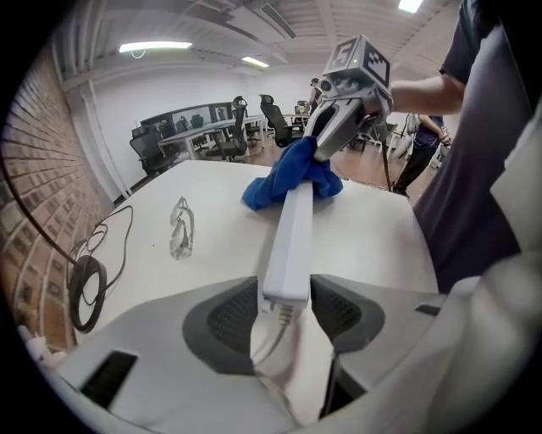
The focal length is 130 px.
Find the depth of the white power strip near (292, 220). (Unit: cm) Somewhere near 13.2 cm.
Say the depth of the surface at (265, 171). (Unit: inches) 13.1 in or so.
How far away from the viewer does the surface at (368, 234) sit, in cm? The depth is 17.5 cm.
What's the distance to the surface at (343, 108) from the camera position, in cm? 13.0 cm.
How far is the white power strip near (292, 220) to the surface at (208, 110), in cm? Best guess: 495.5 cm.
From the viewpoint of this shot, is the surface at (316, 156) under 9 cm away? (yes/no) no
